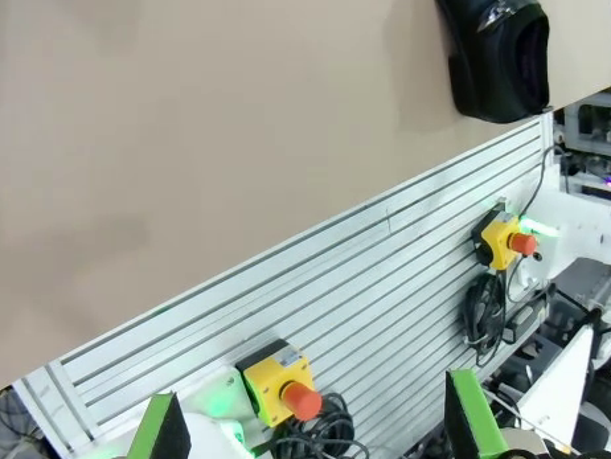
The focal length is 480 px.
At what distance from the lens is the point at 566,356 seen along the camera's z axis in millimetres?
1052

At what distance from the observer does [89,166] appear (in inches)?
11.65

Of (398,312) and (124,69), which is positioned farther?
(398,312)

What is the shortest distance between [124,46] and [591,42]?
80.1 centimetres

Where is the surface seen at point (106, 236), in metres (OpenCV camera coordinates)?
(-0.138, 0.003, 0.314)

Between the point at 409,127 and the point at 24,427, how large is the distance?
1254 mm

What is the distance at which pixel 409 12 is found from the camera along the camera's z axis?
43.8cm

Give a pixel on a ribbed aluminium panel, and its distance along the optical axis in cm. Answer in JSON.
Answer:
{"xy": [388, 291], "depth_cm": 72.7}

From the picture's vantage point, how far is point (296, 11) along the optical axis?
0.364 metres

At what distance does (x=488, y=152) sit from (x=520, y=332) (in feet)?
1.399

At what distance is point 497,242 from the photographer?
2.598 ft

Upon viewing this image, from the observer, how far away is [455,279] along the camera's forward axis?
835mm

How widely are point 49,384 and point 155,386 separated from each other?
0.127 metres

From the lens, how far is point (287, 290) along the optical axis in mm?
607

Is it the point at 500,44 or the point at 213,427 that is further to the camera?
the point at 213,427

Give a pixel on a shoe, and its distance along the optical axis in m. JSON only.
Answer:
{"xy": [491, 21], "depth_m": 0.420}

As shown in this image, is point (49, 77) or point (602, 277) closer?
point (49, 77)

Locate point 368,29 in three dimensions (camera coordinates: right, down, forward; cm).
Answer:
(5.7, -18.3, 41.3)

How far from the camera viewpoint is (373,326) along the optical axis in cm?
72.7
